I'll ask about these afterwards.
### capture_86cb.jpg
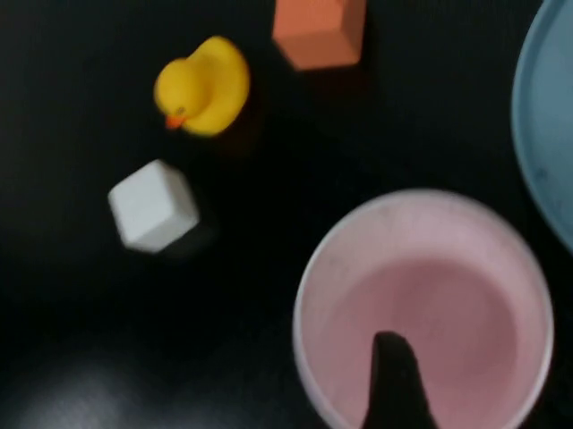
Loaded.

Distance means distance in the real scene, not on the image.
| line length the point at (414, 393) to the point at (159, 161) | 304 mm. |
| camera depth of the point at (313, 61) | 331 mm. |
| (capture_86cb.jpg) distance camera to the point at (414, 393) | 89 mm. |
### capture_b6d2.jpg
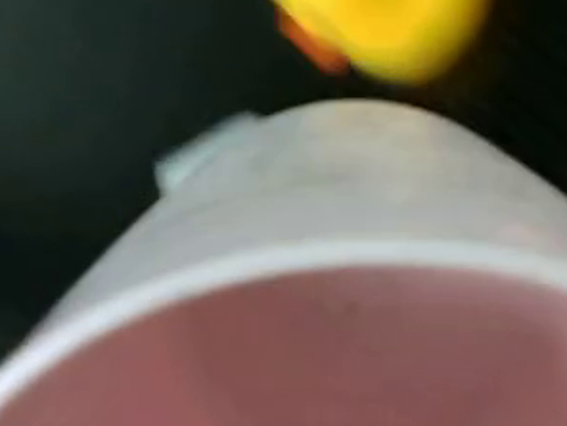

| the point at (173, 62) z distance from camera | 389 mm. |
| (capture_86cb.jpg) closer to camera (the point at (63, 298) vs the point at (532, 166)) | The point at (532, 166). |
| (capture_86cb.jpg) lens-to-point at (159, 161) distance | 367 mm. |
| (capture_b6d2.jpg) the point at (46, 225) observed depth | 405 mm. |
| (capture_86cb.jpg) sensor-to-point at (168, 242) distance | 338 mm. |
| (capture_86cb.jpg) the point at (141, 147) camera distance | 375 mm. |
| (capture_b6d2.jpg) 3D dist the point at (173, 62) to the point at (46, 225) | 74 mm. |
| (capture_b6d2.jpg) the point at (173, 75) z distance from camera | 388 mm. |
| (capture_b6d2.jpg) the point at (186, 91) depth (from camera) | 384 mm. |
